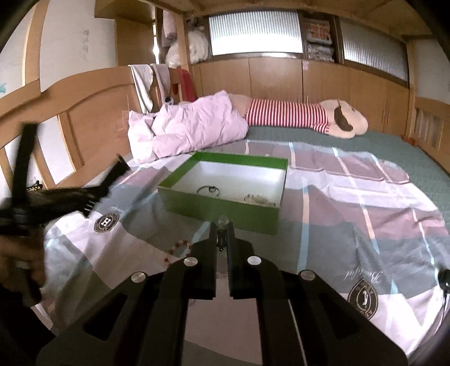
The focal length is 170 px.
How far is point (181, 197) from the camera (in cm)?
36.3
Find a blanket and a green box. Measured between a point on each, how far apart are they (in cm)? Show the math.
Blanket: pixel (344, 225), depth: about 29.1 cm
Green box: pixel (236, 174), depth: about 51.7 cm
Offset across the image: about 24.4 cm
Depth offset = 51.7 - 29.1 = 22.6 cm
Straight-line distance = sqrt(offset across the image^2 + depth offset^2) = sqrt(24.4^2 + 22.6^2) = 33.3 cm
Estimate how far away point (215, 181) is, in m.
0.509
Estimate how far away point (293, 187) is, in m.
0.449
